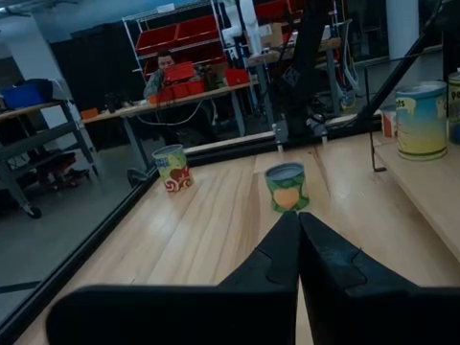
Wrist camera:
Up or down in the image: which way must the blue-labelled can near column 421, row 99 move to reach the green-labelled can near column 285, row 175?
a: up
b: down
b
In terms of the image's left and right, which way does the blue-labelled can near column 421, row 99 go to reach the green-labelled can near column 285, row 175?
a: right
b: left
b
